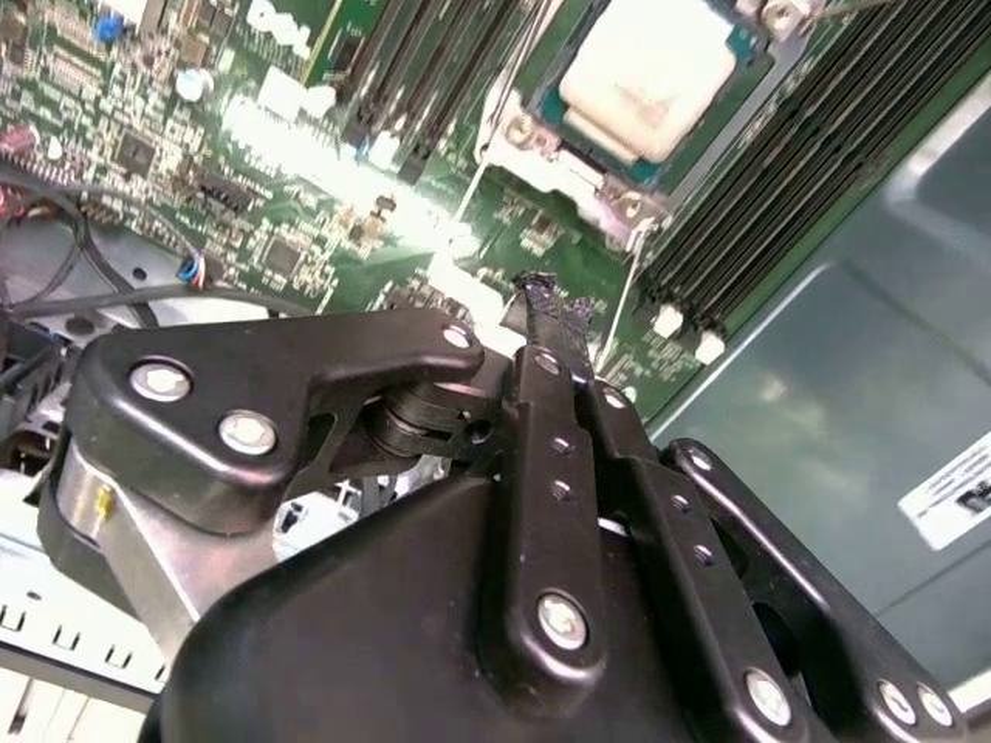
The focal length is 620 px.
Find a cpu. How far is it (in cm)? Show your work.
Location: (658, 70)
Edges: (591, 31), (705, 110)
Apparent size = √((705 − 591)² + (110 − 31)²) = 139 px
Real size ≈ 4.4 cm
Depth = focal length × real size / apparent size = 620 × 4.4 / 139 = 19.6 cm
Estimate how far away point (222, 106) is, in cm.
20.2
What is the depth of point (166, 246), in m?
0.228
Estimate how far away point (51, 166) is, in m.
0.213
